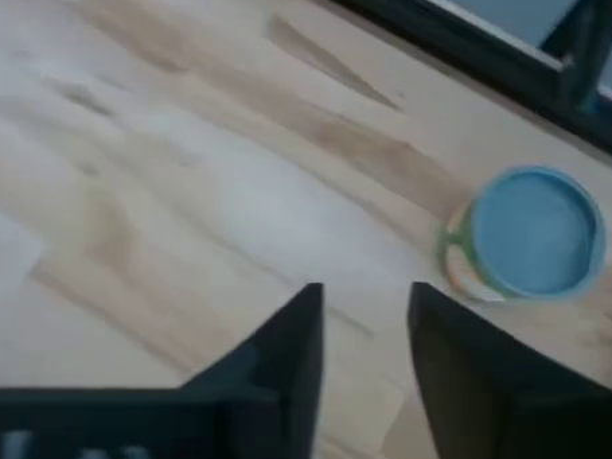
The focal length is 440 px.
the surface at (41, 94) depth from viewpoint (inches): 11.2
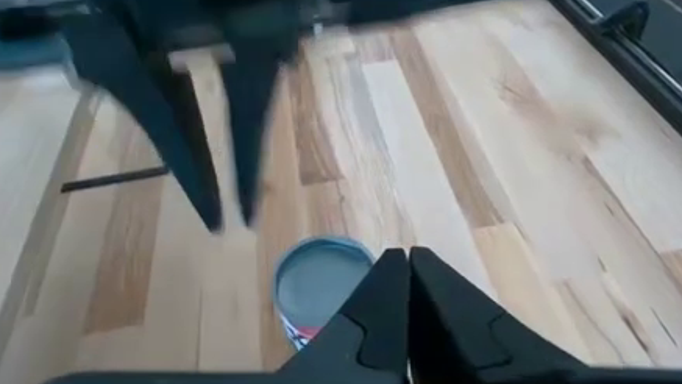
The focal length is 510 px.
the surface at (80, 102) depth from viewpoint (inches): 13.7
